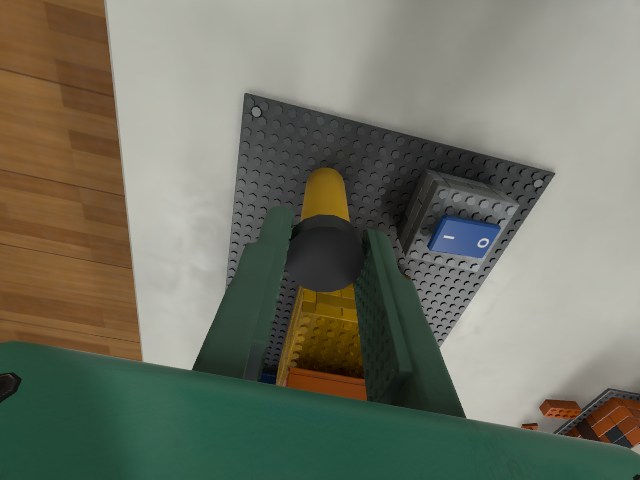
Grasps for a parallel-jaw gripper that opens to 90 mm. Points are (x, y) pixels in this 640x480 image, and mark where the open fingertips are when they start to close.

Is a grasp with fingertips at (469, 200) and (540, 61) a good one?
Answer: No

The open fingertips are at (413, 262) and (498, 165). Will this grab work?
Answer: Yes

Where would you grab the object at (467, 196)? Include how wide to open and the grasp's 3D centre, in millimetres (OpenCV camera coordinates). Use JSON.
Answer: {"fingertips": [[422, 263], [482, 161]], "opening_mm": 75, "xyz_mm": [82, -14, 191]}

